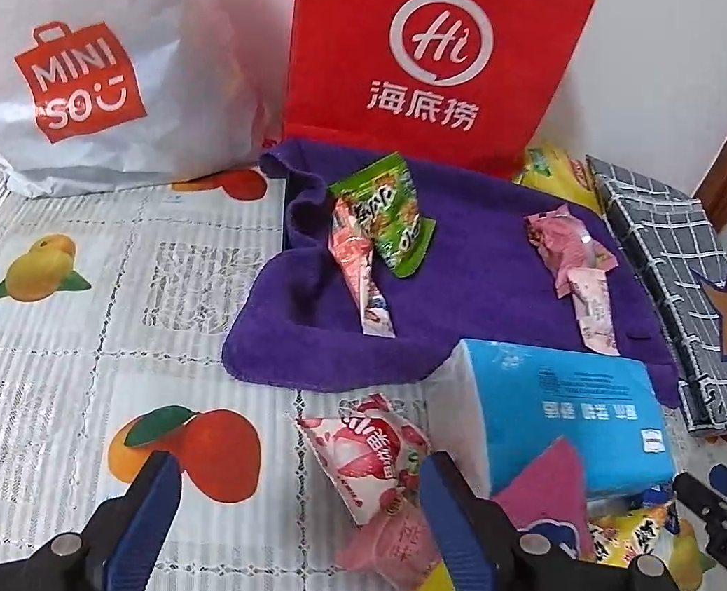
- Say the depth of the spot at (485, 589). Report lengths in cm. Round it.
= 7
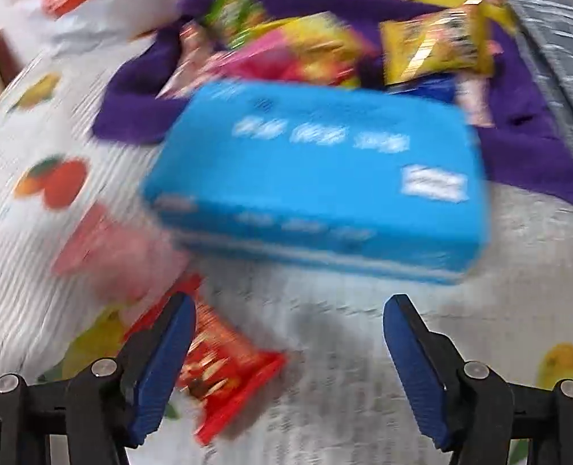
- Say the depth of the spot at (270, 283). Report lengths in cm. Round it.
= 18
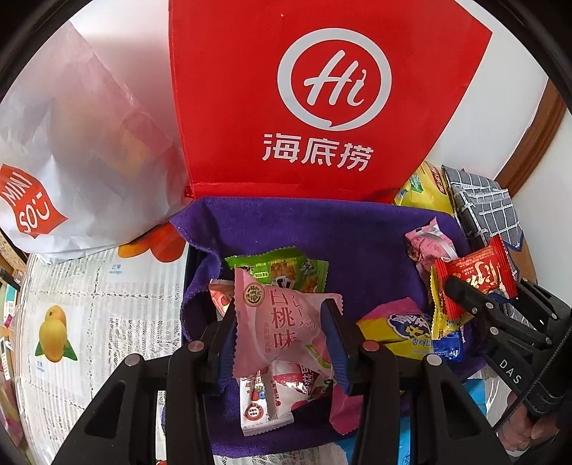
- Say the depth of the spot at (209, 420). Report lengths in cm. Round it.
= 11
